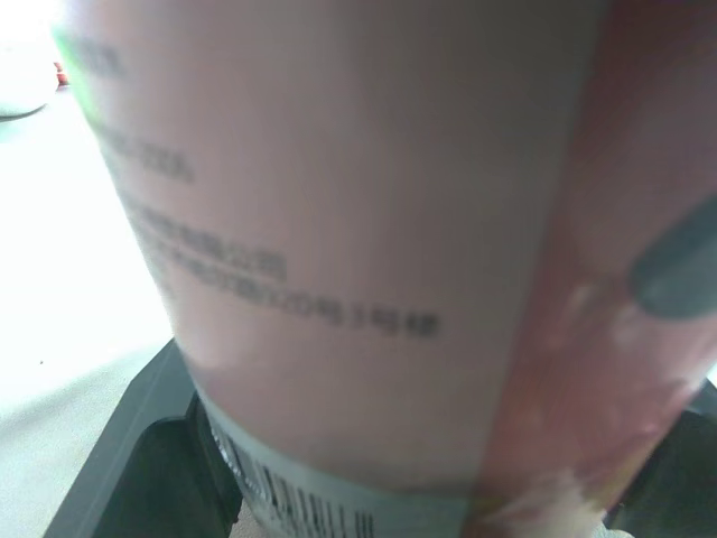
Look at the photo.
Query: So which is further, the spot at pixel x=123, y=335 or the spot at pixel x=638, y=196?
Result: The spot at pixel x=123, y=335
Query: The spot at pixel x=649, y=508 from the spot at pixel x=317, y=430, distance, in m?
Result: 0.052 m
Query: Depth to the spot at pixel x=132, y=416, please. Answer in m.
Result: 0.060 m
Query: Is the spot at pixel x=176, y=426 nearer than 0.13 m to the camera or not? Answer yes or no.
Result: Yes
